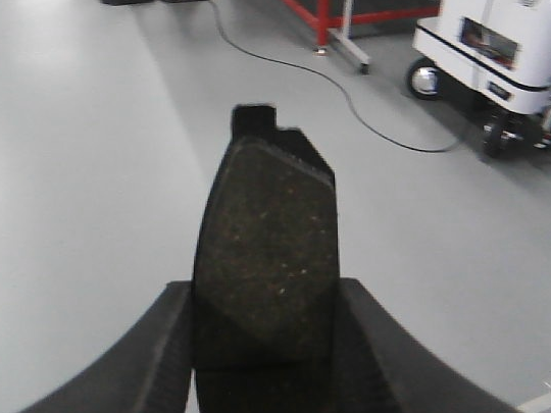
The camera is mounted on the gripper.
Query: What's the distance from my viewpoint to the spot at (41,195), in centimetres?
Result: Approx. 171.3 centimetres.
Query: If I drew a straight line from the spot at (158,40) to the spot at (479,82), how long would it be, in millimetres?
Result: Approx. 1734 millimetres.
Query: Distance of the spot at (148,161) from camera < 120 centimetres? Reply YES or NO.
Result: NO.
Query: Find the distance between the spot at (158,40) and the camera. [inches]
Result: Approx. 110.2 inches.
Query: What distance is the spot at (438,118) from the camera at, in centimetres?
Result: Approx. 221.0 centimetres.
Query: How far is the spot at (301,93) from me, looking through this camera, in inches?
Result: Approx. 93.5 inches.
